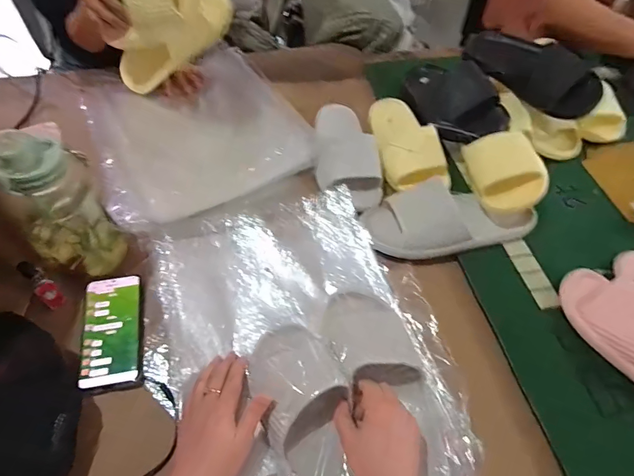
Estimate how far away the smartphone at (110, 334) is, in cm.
53.3
